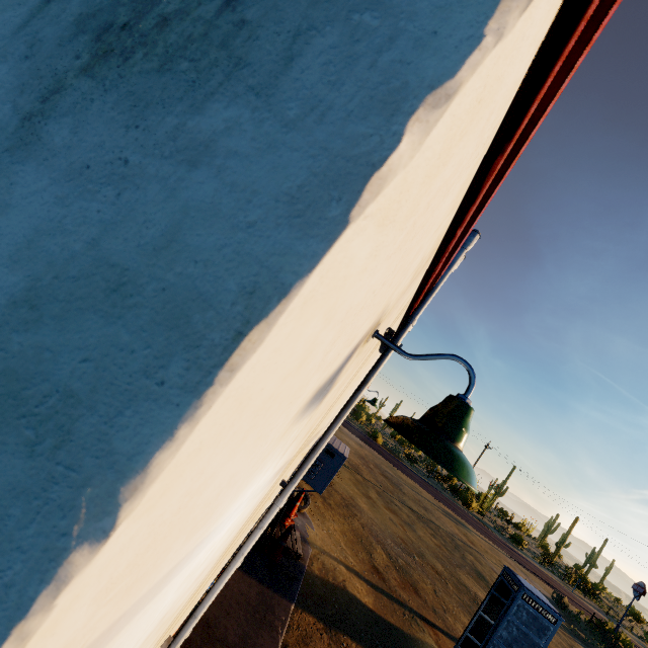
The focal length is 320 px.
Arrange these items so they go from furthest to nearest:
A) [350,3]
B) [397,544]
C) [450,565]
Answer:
1. [450,565]
2. [397,544]
3. [350,3]

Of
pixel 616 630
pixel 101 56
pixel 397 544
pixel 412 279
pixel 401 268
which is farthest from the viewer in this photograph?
pixel 616 630

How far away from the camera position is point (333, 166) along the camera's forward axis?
43 cm

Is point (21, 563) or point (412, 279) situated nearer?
point (21, 563)

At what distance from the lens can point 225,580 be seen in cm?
219

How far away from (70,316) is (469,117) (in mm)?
726

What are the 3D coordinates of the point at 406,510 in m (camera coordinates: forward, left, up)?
(19.33, -4.92, -11.14)

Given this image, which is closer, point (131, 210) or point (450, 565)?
point (131, 210)

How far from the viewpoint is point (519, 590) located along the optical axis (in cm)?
748

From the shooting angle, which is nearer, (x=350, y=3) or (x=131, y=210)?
(x=131, y=210)

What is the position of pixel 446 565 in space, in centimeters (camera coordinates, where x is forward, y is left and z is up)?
(1488, -560, -1109)

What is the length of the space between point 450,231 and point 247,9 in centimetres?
125

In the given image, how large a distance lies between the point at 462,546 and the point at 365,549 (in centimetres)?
1323

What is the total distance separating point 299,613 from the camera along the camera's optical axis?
6125 millimetres

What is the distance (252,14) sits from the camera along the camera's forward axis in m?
0.51

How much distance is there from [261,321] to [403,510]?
71.8 feet

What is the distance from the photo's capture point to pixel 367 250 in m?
0.56

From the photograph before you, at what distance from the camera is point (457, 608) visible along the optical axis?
11.4m

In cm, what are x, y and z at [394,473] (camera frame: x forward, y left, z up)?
(2733, -594, -1260)

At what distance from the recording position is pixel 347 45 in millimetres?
476

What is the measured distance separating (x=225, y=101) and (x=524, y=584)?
10822mm

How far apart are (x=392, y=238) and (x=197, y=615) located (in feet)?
9.06

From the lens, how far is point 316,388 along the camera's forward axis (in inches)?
42.9
